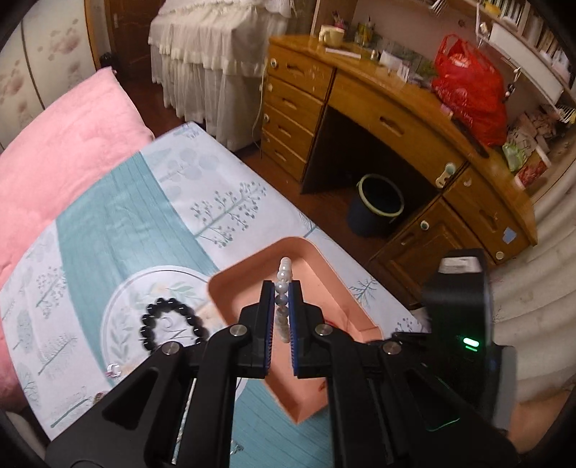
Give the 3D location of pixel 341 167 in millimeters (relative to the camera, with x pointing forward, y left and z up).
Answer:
(1207, -334, 336)

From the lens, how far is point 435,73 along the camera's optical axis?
2.231 ft

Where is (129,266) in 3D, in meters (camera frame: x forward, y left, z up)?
(0.254, 0.215, -0.056)

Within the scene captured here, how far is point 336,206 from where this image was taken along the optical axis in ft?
3.917

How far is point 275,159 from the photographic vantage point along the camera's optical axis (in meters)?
1.192

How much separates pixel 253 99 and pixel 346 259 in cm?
102.8

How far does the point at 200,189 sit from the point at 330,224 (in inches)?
34.92

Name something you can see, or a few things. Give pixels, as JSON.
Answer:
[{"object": "pale bead bracelet", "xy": [283, 284]}]

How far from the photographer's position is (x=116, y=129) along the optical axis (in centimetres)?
56.8

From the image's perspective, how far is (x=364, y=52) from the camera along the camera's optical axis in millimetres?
737

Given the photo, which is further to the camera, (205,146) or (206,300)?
(205,146)

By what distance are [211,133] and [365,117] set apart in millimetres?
960

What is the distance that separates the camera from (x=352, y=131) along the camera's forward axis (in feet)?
3.100

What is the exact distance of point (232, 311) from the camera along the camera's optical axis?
0.242 m

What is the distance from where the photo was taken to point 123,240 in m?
0.270

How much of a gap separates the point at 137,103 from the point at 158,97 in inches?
9.02

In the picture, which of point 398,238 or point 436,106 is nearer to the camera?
point 436,106

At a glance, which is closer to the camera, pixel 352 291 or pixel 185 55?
pixel 352 291
